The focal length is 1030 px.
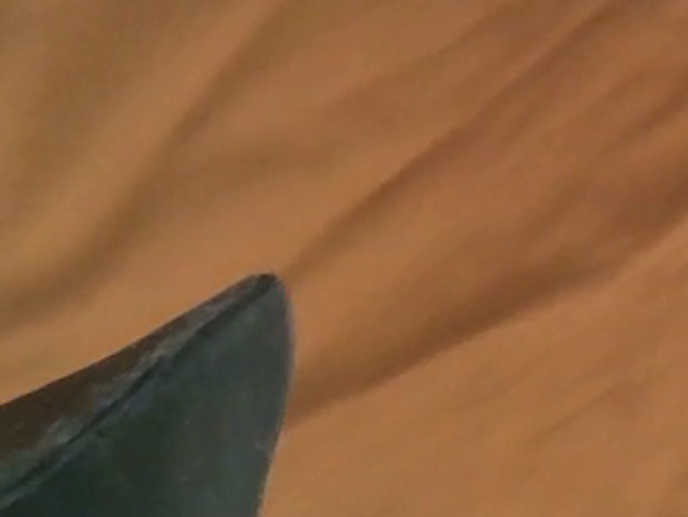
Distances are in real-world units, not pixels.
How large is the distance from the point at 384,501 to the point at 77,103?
13.6 cm

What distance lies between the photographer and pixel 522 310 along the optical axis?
29.2 centimetres

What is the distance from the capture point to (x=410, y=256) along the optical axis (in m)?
0.269

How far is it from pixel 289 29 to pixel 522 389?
5.11 inches

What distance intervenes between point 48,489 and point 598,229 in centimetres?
23.0

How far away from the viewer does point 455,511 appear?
303 mm

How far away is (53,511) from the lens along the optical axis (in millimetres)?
92

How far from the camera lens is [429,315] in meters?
0.277

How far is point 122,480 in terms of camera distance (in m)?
0.104

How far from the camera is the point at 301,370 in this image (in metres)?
0.265

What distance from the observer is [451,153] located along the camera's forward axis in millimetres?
264

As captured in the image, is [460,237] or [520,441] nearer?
[460,237]

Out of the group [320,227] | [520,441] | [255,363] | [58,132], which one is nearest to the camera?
[255,363]

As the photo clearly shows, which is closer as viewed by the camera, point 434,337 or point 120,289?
point 120,289

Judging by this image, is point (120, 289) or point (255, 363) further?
point (120, 289)

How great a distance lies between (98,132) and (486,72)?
9.6 cm

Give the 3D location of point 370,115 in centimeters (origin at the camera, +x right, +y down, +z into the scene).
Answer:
(0.7, -3.5, 25.1)

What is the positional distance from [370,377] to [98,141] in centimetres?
9.3

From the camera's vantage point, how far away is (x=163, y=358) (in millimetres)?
119

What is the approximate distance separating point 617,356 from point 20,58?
0.635 feet

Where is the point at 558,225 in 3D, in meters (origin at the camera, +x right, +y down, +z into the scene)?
(0.061, -0.009, 0.289)

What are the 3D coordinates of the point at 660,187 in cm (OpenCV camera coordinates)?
(9.7, -2.2, 30.4)

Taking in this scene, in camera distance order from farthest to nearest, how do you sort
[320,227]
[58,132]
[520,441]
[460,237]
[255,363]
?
[520,441], [460,237], [320,227], [58,132], [255,363]
